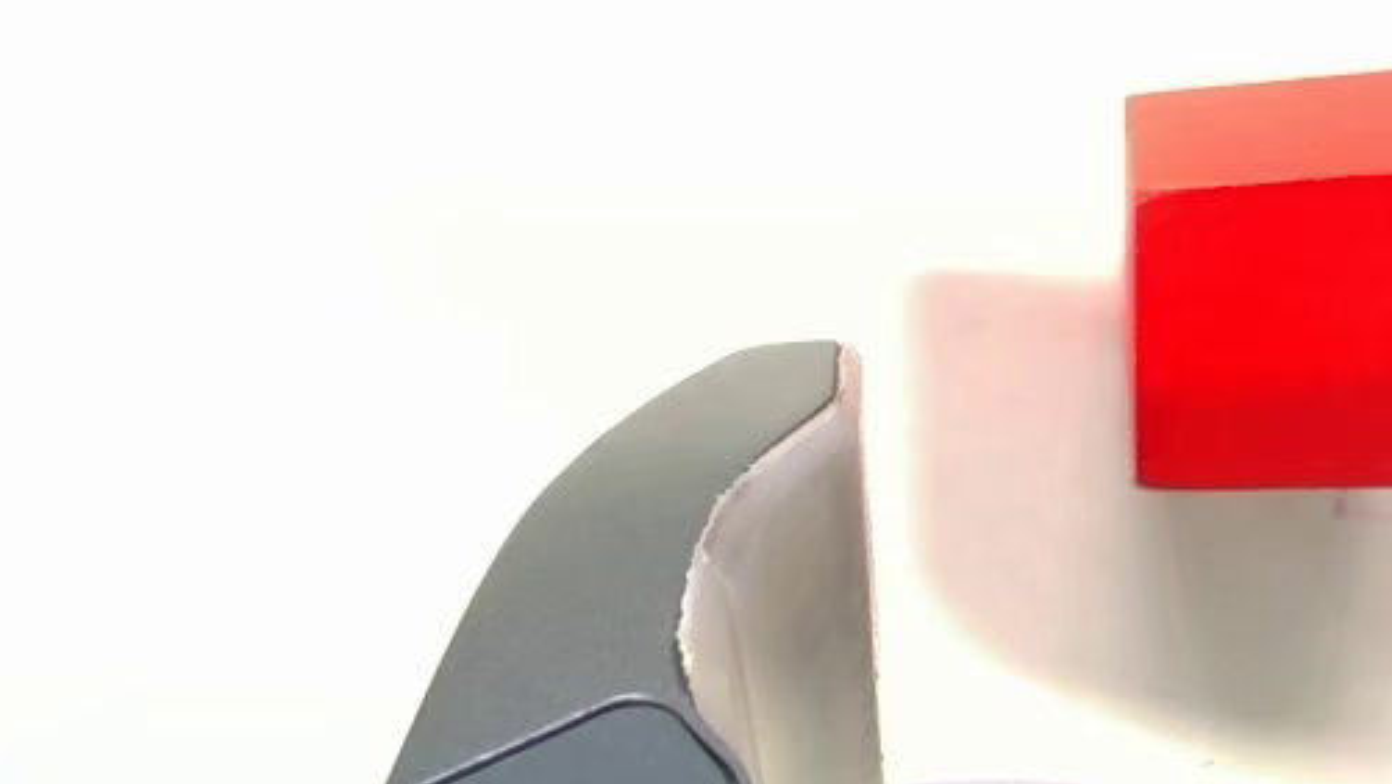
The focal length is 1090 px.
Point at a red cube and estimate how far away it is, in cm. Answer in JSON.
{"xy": [1323, 223], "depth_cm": 11.7}
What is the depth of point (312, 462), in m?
0.218
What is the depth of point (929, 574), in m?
0.203
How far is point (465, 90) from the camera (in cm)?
17.1
